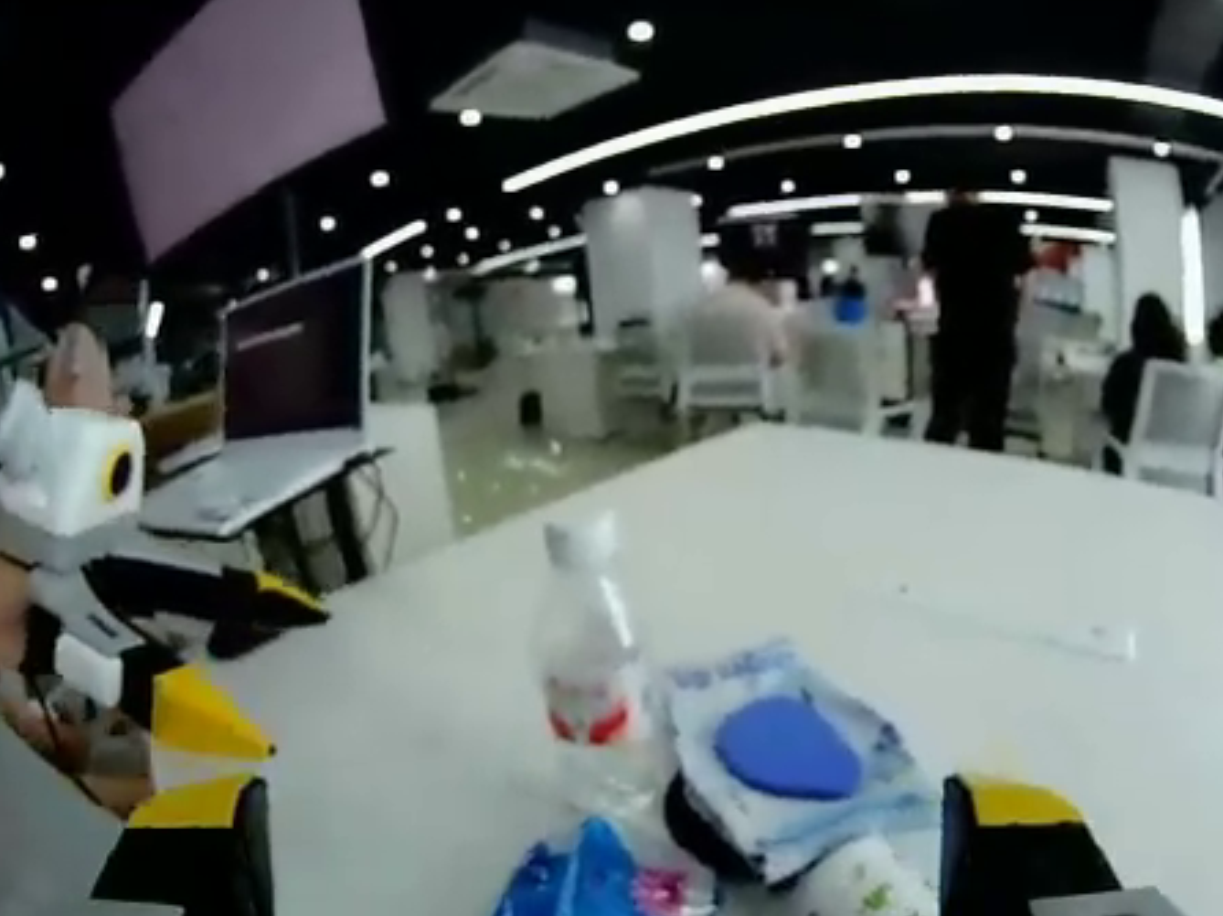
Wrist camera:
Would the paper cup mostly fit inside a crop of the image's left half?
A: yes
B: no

B

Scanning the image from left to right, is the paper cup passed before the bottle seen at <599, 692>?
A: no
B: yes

A

